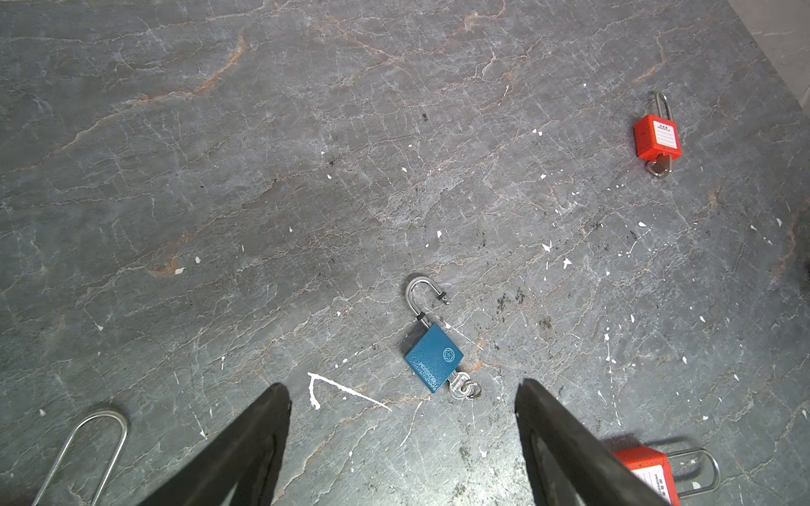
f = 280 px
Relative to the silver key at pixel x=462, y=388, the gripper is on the left.
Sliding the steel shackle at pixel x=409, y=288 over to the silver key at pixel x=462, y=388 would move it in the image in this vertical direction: down.
